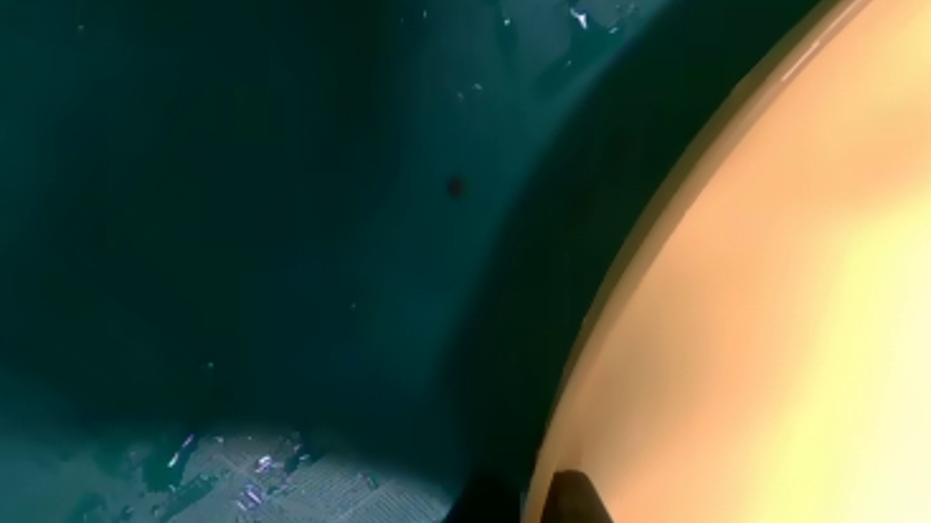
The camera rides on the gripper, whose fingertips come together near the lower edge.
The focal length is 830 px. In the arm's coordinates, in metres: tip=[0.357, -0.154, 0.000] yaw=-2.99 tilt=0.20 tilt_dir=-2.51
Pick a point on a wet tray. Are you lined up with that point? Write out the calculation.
Wet tray: at (92, 143)
Spot straight below the gripper: (510, 480)
Gap right in the image ≈ -0.041 m
Gap up in the image ≈ 0.044 m
Image right, in the arm's axes = (cos(yaw), sin(yaw)) = (cos(-2.99), sin(-2.99)) = (-0.989, -0.151)
Image up, in the arm's axes = (-sin(yaw), cos(yaw)) = (0.151, -0.989)
Move = gap right · image right + gap up · image up = -0.041 · (-0.989, -0.151) + 0.044 · (0.151, -0.989) = (0.047, -0.037) m
New position = tip + move = (0.357, -0.154) + (0.047, -0.037) = (0.404, -0.191) m
Distance to move = √(0.047² + (-0.037)²) = 0.060 m
Lined up (within 0.02 m)? 0.060 ≥ 0.02, so no
